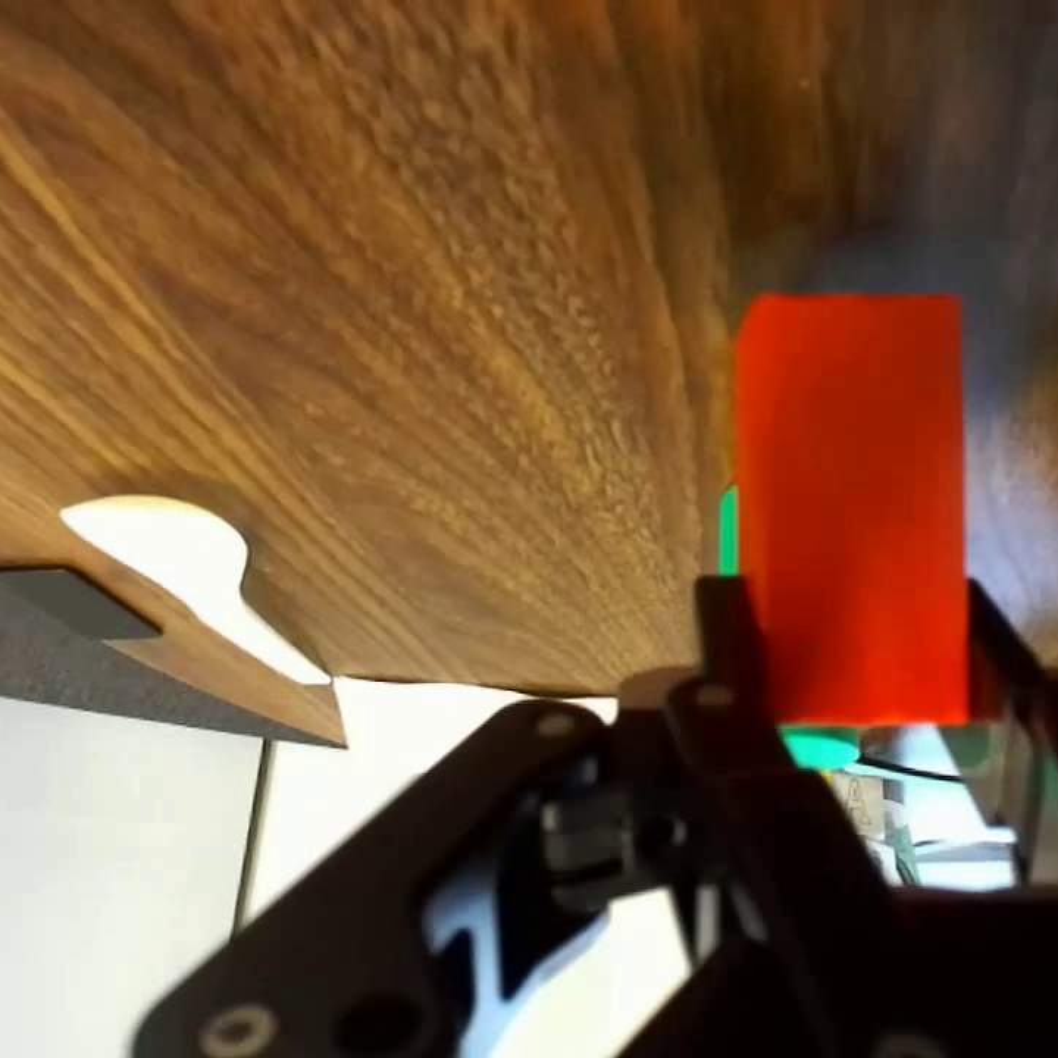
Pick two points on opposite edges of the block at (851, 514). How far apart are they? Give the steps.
Actual size: about 6.1 cm
Endpoints: (837, 295), (866, 728)
Size in the image = sqrt((866 - 837)^2 + (728 - 295)^2) = 434 px
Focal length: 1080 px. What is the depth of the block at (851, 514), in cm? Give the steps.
Distance = focal length * actual size / size in the image = 1080 * 6.1 / 434 = 15.2 cm
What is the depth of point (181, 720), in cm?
149.5
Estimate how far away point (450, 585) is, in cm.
29.9
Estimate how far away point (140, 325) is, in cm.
19.5
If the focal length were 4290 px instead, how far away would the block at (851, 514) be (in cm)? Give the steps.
Distance = focal length * actual size / size in the image = 4290 * 6.1 / 434 = 60.3 cm
